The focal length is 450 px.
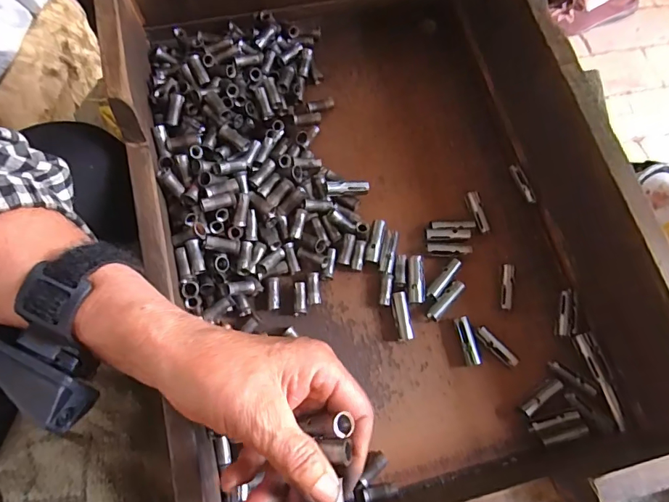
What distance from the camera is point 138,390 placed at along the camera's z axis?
1.097ft

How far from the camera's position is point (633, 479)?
25.4cm

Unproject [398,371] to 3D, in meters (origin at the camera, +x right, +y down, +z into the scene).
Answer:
(0.049, 0.092, 0.342)

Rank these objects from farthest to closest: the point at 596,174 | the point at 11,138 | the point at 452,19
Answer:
the point at 452,19, the point at 596,174, the point at 11,138

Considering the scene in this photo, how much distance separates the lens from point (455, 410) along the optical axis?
1.105ft

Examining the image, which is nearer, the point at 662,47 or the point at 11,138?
the point at 11,138

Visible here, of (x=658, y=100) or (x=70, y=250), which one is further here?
(x=658, y=100)

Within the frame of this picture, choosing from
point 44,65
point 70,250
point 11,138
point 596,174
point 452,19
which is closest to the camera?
point 70,250

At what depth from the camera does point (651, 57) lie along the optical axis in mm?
1043

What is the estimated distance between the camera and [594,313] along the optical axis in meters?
0.356

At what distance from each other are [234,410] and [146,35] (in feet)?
1.197

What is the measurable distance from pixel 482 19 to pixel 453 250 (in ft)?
0.756

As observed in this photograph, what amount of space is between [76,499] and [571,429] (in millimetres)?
343

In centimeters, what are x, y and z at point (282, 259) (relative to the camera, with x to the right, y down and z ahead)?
(-4.1, 0.7, 35.4)

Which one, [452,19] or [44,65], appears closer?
[452,19]

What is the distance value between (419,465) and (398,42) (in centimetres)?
37.7

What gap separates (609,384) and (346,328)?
0.665ft

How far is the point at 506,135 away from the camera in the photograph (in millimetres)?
411

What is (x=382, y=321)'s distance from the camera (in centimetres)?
35.3

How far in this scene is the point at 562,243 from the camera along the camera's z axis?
0.384m

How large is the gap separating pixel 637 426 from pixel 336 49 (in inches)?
15.83

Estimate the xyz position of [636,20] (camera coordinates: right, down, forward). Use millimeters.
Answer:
(720, -549, 1071)

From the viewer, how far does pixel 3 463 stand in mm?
313
